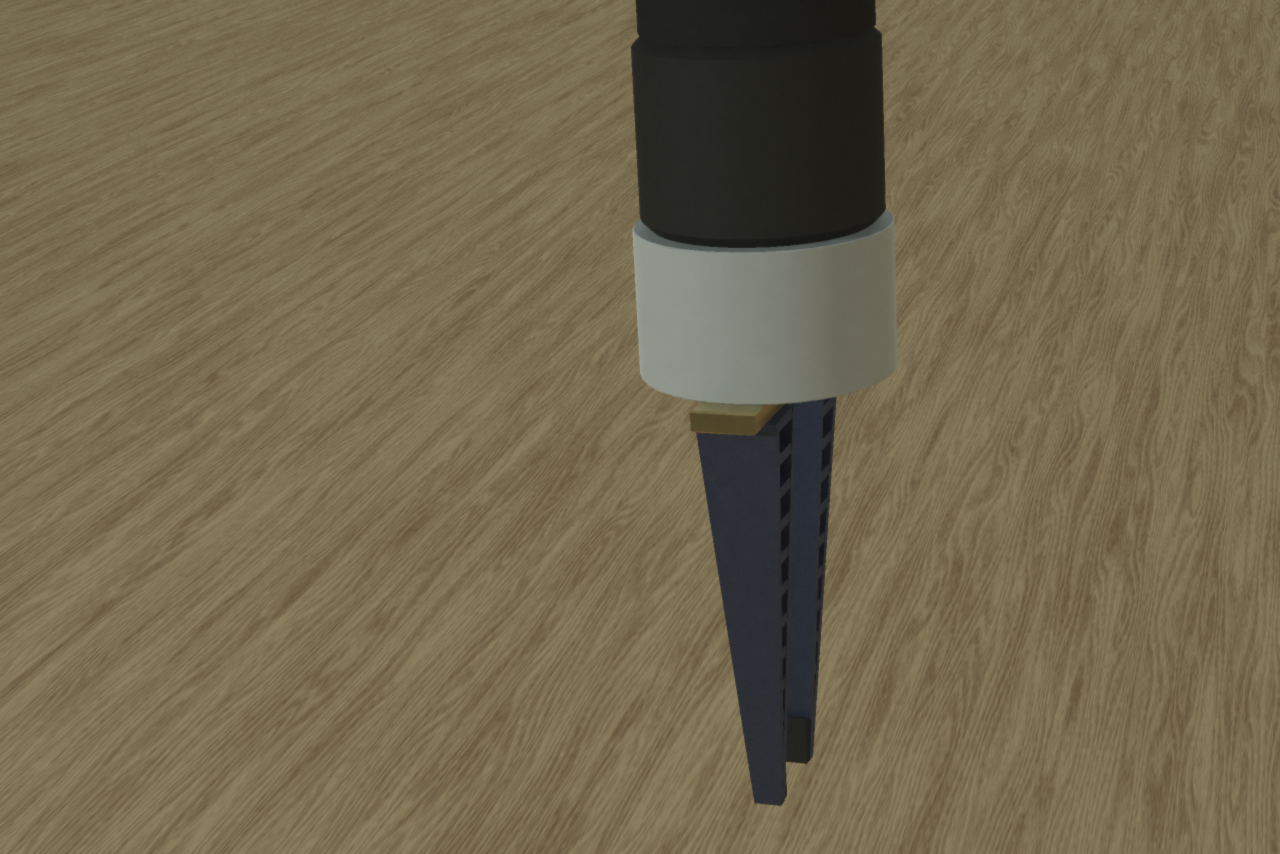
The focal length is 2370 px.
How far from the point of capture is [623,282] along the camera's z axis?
217.3 cm

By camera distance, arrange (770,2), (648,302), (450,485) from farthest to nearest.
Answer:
(450,485)
(648,302)
(770,2)

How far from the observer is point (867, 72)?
0.61 m

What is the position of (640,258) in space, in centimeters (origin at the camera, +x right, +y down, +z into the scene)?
(0.0, -4.5, 63.7)

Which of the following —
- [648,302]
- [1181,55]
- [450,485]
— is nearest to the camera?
[648,302]

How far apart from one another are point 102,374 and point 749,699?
1.33 metres

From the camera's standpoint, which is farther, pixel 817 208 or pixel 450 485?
pixel 450 485

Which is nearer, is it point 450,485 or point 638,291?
point 638,291

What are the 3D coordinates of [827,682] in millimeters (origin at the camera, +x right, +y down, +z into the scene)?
(109, 148, 1373)

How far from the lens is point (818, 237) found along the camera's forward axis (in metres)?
0.62

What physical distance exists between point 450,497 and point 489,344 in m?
0.36

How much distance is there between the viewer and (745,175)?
0.61 m

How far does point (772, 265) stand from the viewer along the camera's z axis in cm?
61.3

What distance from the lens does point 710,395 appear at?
62.8 cm

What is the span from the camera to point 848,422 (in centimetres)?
180.7

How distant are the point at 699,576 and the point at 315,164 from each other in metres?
1.23

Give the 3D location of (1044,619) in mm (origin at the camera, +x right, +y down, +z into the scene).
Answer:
(250, 119, 1460)

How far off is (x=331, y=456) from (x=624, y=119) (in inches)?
47.54

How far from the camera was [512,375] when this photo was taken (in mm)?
1911

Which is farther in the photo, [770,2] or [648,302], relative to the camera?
[648,302]

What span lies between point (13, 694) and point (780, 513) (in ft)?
2.70

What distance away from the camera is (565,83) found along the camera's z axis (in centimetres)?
306.1

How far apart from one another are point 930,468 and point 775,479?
109.3cm
